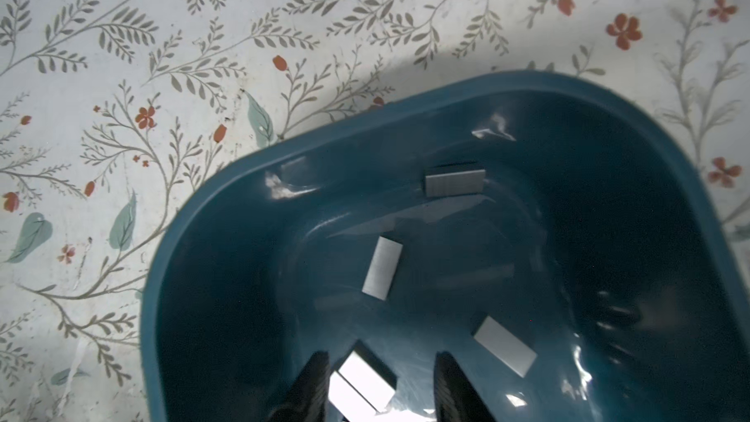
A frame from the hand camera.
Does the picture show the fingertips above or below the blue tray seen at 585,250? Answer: Below
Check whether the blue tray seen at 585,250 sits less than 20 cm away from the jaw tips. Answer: Yes
